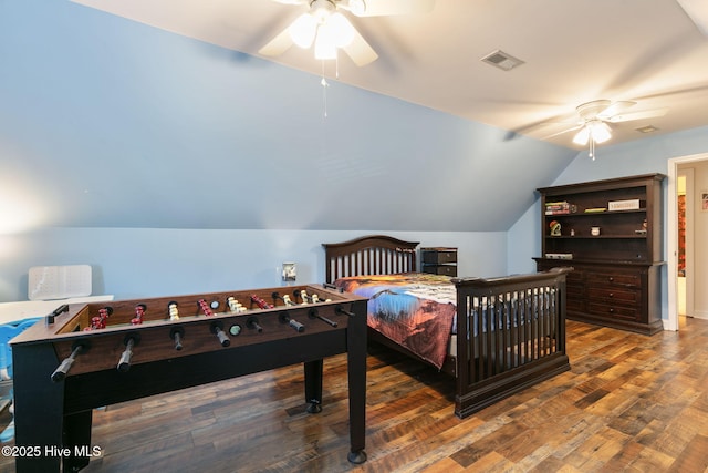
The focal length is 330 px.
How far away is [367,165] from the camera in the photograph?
3590mm

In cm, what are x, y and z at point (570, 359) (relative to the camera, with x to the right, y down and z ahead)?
(213, 121, 325)

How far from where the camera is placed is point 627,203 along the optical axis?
434 centimetres

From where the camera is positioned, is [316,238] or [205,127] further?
[316,238]

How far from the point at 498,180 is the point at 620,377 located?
275 centimetres

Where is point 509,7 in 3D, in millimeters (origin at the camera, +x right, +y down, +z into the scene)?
(869, -1281, 1848)

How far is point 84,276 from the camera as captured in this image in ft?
9.38

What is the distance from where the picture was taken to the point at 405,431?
2.06 meters

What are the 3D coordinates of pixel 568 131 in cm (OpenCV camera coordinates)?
(243, -119, 375)

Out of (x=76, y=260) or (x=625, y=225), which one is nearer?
(x=76, y=260)

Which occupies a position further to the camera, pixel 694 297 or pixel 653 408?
pixel 694 297

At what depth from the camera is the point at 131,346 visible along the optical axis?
1278mm

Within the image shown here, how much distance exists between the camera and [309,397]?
236cm

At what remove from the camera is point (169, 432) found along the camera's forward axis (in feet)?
6.77

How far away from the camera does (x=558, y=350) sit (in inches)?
118

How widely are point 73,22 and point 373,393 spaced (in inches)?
122

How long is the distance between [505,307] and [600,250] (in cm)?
342

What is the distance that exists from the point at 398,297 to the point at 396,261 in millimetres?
1740

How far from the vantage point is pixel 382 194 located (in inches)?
157

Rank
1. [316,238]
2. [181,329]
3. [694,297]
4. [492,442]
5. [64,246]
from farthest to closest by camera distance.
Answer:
[694,297]
[316,238]
[64,246]
[492,442]
[181,329]

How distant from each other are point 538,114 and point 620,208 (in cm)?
206

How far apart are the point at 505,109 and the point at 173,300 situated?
3349 millimetres

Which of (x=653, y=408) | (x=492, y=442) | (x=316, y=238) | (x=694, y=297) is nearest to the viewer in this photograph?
(x=492, y=442)
